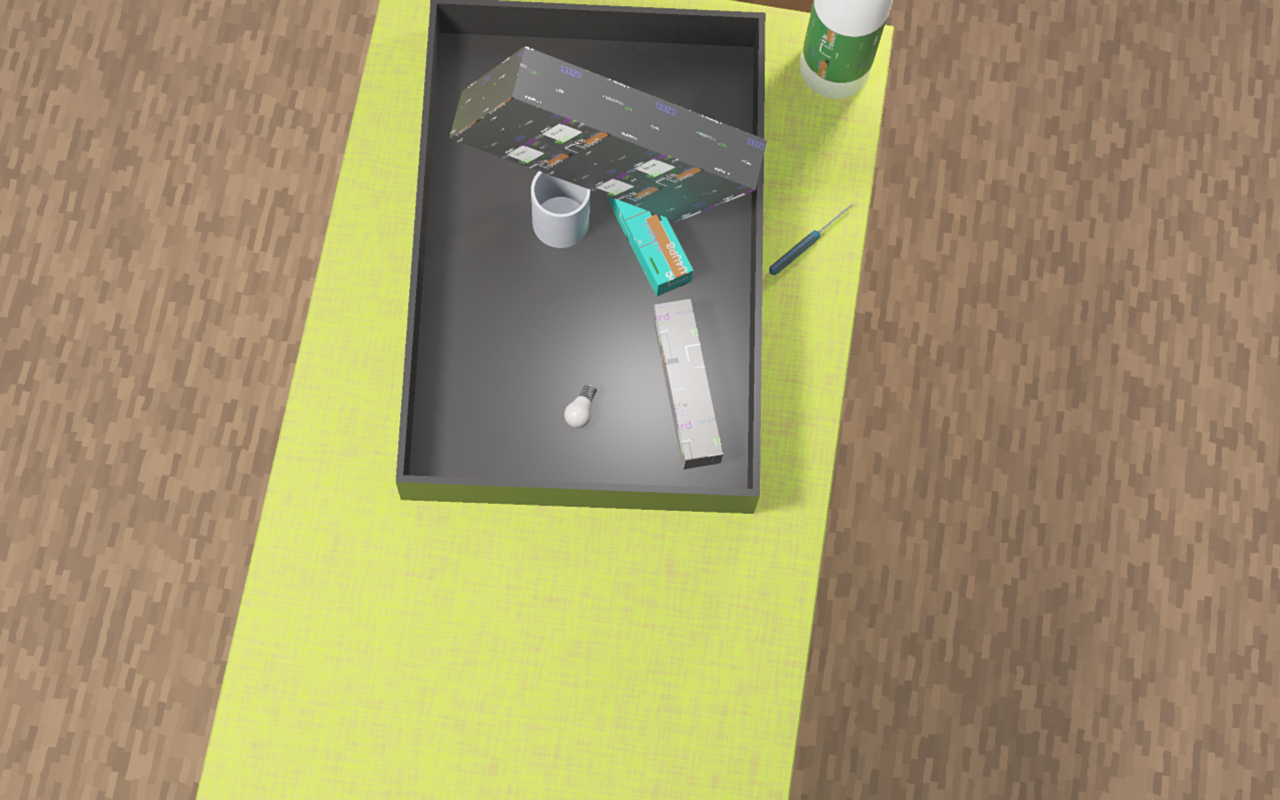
(1) In this picture, how far from the camera is pixel 721,285?
a: 7.7 ft b: 3.9 ft
Solution: a
(2) How far away from the viewer does the screwdriver seen at 800,247 sit?
a: 2.6 ft b: 1.5 ft c: 7.7 ft d: 4.5 ft
Solution: c
(3) closer one? pixel 461,130 / pixel 855,339
a: pixel 461,130 b: pixel 855,339
Solution: a
(4) How far does pixel 461,130 sit from the box seen at 687,384?
a: 2.0 ft b: 1.3 ft
Solution: b
(5) depth from camera for pixel 981,786
a: 19.0 ft b: 13.3 ft c: 6.5 ft d: 9.3 ft
Solution: d
(6) Which is closer to the camera if you compare pixel 992,783 and the box seen at 687,384?
a: pixel 992,783 b: the box seen at 687,384
Solution: b
